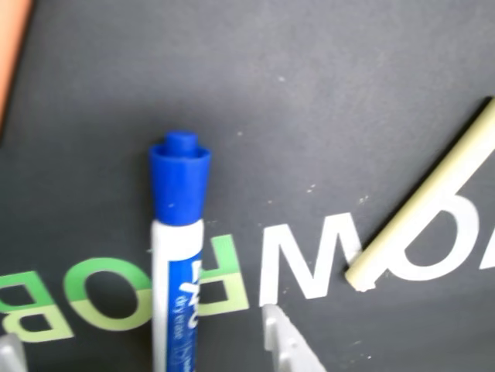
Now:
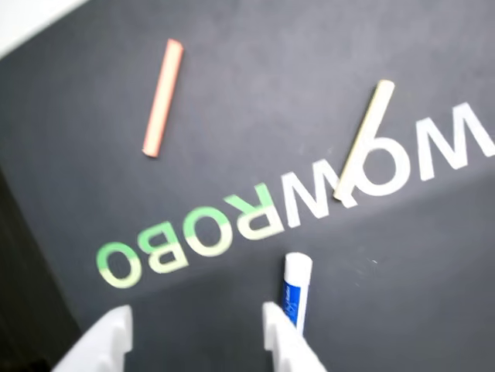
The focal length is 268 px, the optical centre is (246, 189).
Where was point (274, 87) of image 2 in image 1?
[292, 47]
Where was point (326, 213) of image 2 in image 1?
[323, 294]
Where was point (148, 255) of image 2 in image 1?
[0, 314]
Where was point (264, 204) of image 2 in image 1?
[223, 268]
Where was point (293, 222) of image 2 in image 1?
[267, 298]
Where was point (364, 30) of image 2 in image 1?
out of view
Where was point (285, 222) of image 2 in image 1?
[252, 298]
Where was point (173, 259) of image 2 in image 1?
[46, 326]
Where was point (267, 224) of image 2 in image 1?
[223, 297]
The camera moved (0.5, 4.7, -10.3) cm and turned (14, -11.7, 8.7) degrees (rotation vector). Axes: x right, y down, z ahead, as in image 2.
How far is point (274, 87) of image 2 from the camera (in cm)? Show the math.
In image 1: (292, 47)
Lens distortion: small
Without the rotation = (292, 47) rotated by (-14, 11.7, -8.7) degrees = (327, 109)
Disparity in x = 327 − 274 = 53 px
Pixels from centre = 327 − 246 = 81 px
Depth = (focal length × move right − pixels from centre × move ahead) ÷ disparity = (268 × 0.5 − 81 × (-10.3)) ÷ 53 = (134 − (-834.3)) ÷ 53 = 968.3 ÷ 53 = 18.3 cm
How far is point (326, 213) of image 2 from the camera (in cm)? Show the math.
In image 1: (323, 294)
Lens distortion: small
Without the rotation = (323, 294) rotated by (-14, 11.7, -8.7) degrees = (429, 374)
Disparity in y = 374 − 213 = 161 px
Pixels from centre = 374 − 189 = 185 px
Depth = (focal length × move down − pixels from centre × move ahead) ÷ disparity = (268 × 4.7 − 185 × (-10.3)) ÷ 161 = (1259.6 − (-1905.5)) ÷ 161 = 3165.1 ÷ 161 = 19.7 cm
